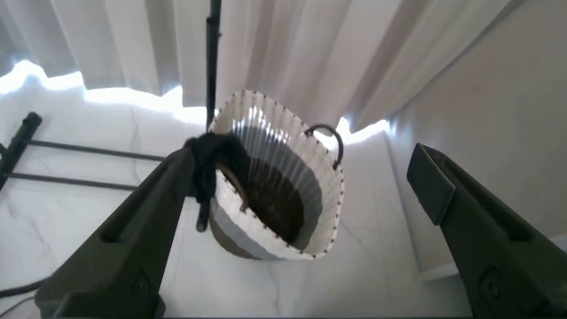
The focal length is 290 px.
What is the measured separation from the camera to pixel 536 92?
3.038 ft

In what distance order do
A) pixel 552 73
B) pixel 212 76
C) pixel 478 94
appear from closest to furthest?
pixel 212 76 < pixel 552 73 < pixel 478 94

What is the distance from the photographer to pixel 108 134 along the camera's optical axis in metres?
1.188

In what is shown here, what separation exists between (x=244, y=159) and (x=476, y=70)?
97.9 centimetres

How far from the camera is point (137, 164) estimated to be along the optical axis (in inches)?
45.62

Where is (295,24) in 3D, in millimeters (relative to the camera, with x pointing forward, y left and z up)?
(958, -38, 448)

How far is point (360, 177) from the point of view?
54.55 inches

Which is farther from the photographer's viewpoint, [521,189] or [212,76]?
[521,189]

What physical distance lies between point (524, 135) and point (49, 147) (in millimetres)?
1713

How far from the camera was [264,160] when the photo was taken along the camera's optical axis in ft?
3.679

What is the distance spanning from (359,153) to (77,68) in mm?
1326

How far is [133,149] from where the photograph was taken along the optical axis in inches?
46.73

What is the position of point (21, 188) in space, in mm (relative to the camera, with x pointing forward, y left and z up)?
(1008, 943, -105)

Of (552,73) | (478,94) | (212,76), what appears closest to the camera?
(212,76)

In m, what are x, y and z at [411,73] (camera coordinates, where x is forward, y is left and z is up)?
(1.239, -0.547, 0.367)

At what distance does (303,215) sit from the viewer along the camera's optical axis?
103.5 centimetres

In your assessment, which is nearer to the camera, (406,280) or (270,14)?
(270,14)

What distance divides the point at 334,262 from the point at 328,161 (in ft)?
1.649

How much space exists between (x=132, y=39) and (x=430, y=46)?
3.649ft

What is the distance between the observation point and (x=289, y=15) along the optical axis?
0.952 metres

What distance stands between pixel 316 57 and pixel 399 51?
0.319m

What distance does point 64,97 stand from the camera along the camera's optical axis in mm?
1206
